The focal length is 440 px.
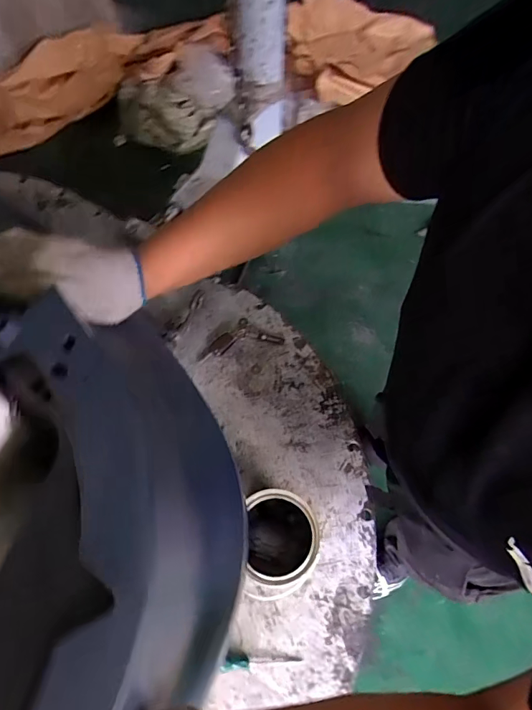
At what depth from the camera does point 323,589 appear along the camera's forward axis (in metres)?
0.891

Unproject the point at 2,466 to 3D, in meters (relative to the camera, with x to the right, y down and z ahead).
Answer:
(-0.167, 0.071, 0.281)

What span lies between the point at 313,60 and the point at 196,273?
2235mm

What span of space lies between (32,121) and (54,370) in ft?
8.276

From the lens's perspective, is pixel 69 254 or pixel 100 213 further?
pixel 100 213

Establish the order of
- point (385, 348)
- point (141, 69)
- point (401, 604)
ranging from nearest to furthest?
1. point (401, 604)
2. point (385, 348)
3. point (141, 69)

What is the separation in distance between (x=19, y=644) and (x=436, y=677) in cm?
130.8

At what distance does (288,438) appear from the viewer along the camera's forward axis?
3.337 ft

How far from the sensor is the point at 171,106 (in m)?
2.102

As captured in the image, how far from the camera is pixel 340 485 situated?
0.971 m

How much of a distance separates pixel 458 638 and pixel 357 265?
4.170 ft

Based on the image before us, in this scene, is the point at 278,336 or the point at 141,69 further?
the point at 141,69

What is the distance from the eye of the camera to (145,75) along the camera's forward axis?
6.979ft

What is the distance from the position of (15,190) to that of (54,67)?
46.55 inches

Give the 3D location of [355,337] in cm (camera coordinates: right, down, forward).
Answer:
(33.2, -6.5, 163.9)

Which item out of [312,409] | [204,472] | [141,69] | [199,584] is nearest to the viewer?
[199,584]

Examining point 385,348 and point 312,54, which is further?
point 312,54

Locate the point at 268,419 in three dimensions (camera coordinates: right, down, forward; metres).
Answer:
(0.006, 0.150, 1.034)

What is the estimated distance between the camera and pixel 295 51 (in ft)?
6.785

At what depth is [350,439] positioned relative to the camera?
101.3 centimetres

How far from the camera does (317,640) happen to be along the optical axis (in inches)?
33.54

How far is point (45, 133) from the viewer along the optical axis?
88.84 inches

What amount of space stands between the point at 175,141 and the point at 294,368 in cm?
153.8
